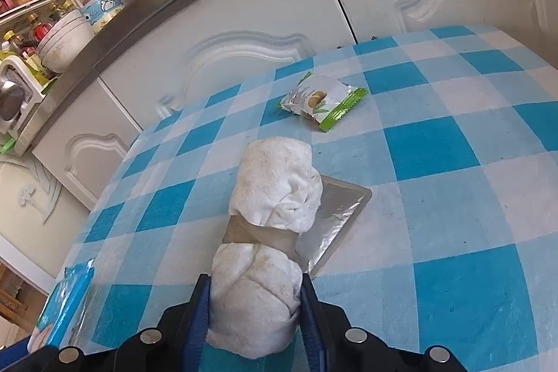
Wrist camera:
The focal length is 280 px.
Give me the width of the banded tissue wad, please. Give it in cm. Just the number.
3.5
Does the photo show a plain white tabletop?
No.
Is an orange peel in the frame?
No.
